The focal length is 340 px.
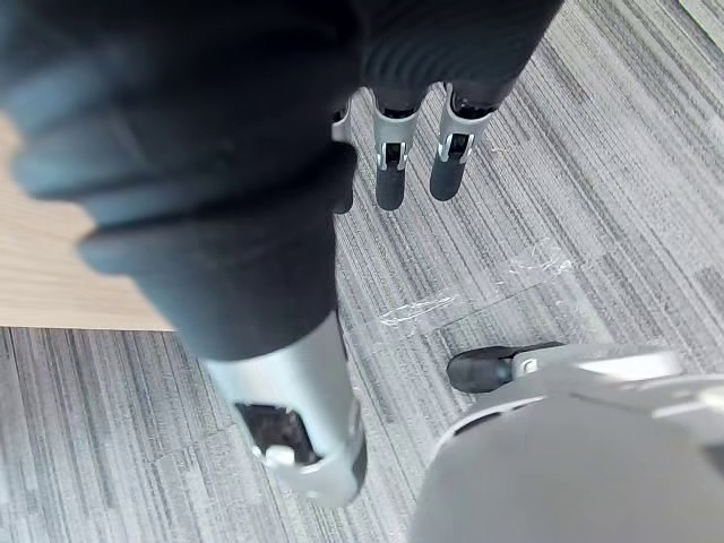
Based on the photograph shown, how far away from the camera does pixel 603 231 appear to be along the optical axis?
540 mm

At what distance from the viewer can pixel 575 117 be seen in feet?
1.891

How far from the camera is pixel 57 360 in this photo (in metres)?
0.836

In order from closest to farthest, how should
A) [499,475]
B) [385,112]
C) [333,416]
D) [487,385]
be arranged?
[333,416], [385,112], [499,475], [487,385]

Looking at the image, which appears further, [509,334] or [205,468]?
[205,468]

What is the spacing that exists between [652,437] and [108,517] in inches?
38.30

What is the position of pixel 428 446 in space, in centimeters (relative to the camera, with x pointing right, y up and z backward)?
(12.7, -26.7, -56.9)

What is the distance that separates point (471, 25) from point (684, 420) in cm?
19.7

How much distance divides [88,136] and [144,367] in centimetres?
85.0

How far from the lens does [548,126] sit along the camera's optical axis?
585mm

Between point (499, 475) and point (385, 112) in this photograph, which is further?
point (499, 475)

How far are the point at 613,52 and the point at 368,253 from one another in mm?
535

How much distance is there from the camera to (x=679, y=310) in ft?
1.625

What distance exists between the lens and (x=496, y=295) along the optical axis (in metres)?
0.568

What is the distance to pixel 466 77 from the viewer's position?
7.9 centimetres

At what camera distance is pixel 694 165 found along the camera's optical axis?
20.38 inches

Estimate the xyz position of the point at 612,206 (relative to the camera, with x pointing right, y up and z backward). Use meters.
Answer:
(0.412, 0.124, -0.541)

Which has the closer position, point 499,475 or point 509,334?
point 499,475

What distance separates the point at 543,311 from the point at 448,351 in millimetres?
161

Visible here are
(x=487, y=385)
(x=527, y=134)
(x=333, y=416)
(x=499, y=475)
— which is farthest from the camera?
(x=527, y=134)

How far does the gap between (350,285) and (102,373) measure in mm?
615

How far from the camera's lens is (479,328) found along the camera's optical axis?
56.9cm

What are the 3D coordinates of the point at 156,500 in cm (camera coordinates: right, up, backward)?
(-39.5, -43.9, -70.0)
